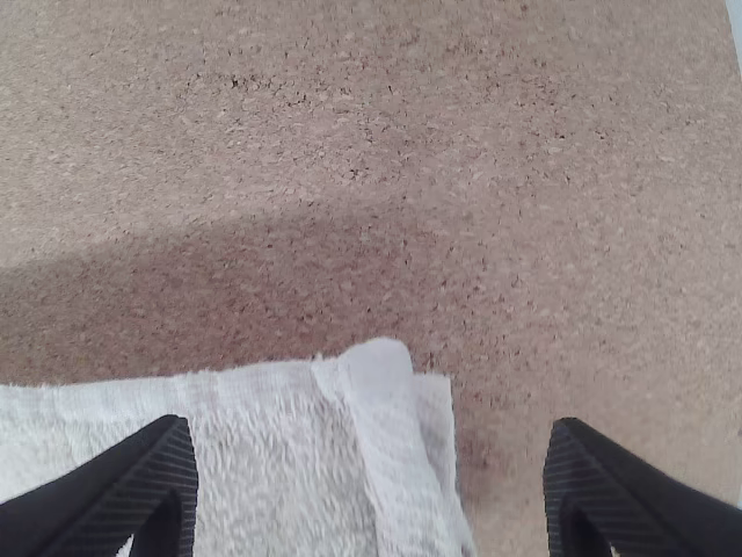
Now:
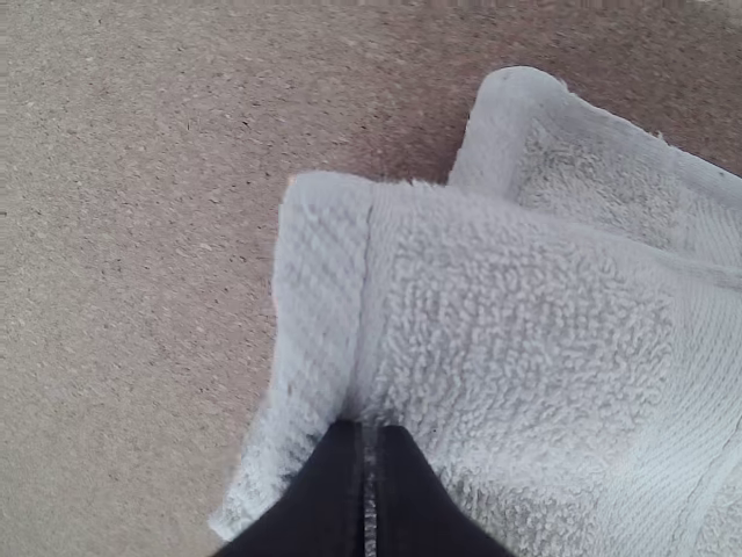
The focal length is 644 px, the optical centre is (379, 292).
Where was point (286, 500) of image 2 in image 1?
on the gripper
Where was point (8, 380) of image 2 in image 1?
out of view
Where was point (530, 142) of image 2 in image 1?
out of view
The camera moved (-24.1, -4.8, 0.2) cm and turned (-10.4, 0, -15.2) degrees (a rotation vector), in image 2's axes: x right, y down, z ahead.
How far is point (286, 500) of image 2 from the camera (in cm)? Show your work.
Same point in image 1: it moves with the camera, so can't triangulate
Depth ≈ 6.5 cm
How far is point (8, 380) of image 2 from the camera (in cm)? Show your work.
Same point in image 1: out of view, so can't triangulate
Depth ≈ 17.2 cm
